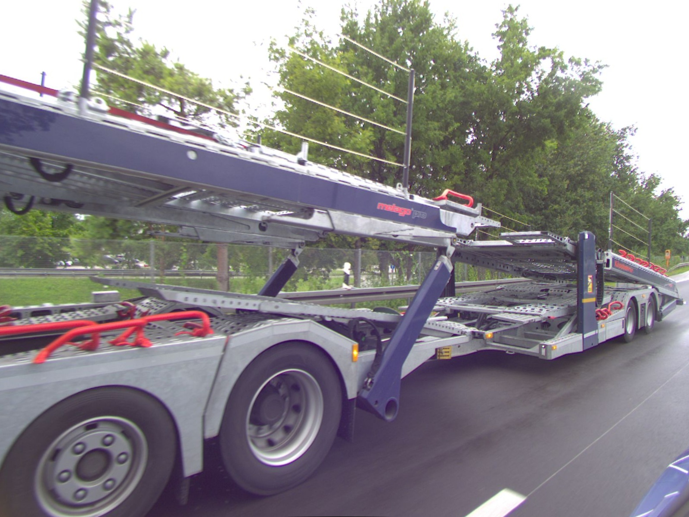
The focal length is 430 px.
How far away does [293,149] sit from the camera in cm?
277

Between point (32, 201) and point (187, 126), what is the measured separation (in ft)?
8.24

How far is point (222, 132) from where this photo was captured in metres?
2.46

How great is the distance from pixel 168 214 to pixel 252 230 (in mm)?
1023

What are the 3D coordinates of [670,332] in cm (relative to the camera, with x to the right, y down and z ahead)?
(635, 139, 842)

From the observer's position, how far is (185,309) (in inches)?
169

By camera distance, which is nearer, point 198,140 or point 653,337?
point 198,140

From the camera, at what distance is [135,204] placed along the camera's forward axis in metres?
4.29

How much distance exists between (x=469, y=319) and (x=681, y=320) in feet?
19.3

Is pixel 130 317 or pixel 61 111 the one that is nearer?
pixel 61 111

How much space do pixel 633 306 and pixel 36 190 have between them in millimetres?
9096

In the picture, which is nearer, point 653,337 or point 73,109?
point 73,109

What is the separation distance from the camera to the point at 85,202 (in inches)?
161

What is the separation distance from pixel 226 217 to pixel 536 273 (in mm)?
8208

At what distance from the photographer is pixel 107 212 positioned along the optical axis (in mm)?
4216

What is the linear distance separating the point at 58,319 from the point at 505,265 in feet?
26.8

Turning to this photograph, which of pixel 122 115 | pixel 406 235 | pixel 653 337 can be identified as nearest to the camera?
pixel 122 115

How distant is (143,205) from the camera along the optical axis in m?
4.43

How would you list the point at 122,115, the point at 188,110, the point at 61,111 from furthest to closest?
the point at 188,110
the point at 122,115
the point at 61,111

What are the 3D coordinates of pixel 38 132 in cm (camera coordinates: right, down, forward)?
(-134, -53, 184)

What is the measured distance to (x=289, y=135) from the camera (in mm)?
2841

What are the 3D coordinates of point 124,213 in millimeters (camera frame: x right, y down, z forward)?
(-2264, -443, 4355)

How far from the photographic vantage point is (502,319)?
654cm
